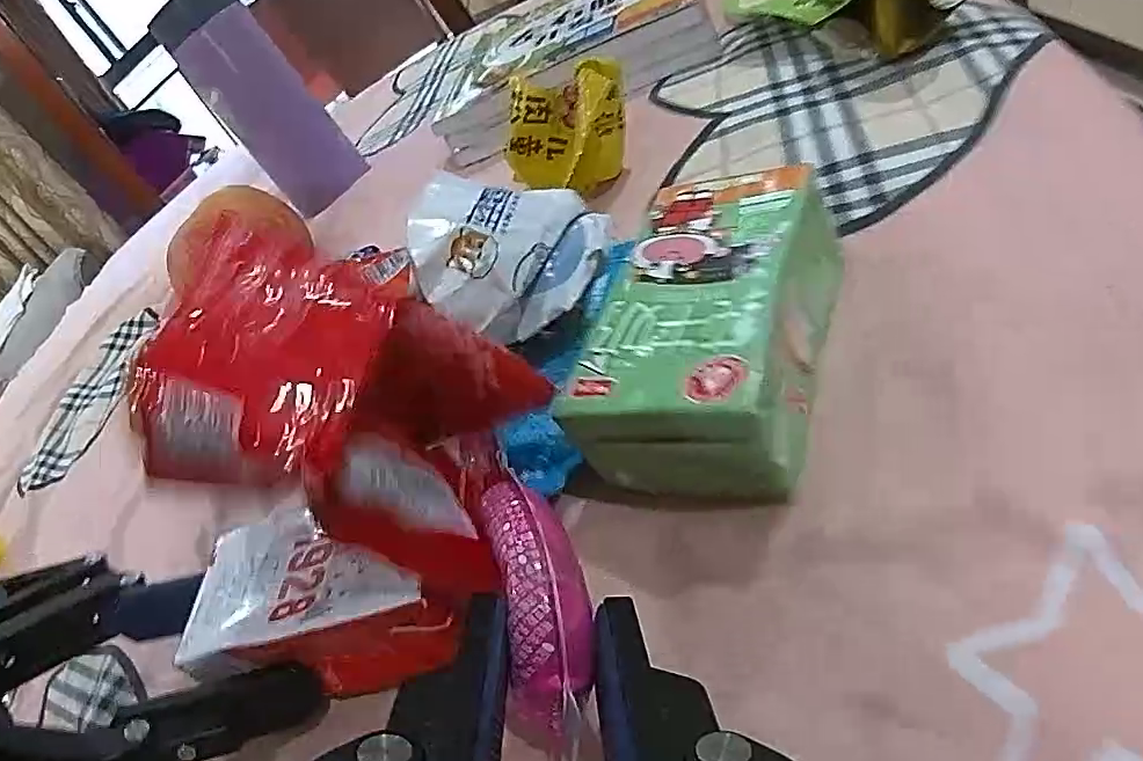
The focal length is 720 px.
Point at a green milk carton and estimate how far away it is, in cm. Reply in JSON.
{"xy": [691, 385], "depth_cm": 14.3}
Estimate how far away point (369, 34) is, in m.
3.292
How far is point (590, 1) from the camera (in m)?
0.401
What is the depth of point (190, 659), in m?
0.162
